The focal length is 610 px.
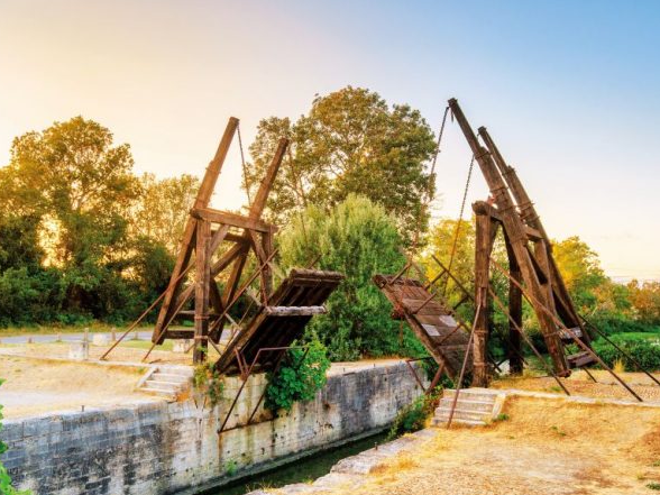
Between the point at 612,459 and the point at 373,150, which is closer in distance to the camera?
the point at 612,459

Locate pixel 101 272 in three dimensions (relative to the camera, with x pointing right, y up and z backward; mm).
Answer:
(-13868, -1510, -37529)

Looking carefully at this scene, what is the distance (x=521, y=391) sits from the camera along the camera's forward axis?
1291cm

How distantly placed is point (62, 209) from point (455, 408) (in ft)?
101

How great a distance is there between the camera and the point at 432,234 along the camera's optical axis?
3937 centimetres

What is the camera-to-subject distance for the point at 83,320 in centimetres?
3627

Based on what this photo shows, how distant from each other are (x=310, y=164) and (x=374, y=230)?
8.79 m

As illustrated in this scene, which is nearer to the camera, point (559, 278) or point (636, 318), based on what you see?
point (559, 278)

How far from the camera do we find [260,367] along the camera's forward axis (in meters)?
15.2

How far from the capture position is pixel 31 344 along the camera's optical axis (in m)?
24.5

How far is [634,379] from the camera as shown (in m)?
16.7

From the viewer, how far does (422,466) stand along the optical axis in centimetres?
930

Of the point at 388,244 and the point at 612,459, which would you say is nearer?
the point at 612,459

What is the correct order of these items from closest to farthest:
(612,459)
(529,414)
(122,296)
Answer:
(612,459) → (529,414) → (122,296)

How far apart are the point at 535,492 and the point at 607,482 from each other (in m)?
1.27

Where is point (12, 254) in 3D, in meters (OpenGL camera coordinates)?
(-17.98, -0.39, -35.21)

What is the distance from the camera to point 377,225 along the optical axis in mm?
25834

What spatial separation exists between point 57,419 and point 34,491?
1.23 metres

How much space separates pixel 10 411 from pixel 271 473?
6317 mm

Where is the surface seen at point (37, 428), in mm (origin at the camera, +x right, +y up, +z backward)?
(-4923, -3048, -10380)

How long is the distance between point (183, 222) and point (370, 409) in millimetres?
32073

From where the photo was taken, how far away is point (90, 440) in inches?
441

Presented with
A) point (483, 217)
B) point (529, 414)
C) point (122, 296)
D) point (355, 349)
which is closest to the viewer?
point (529, 414)
